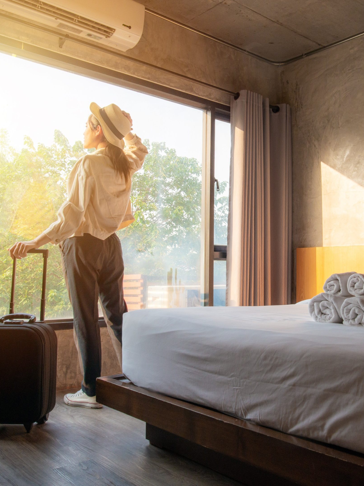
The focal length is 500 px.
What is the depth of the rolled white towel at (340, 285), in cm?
211.1
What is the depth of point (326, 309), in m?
2.10
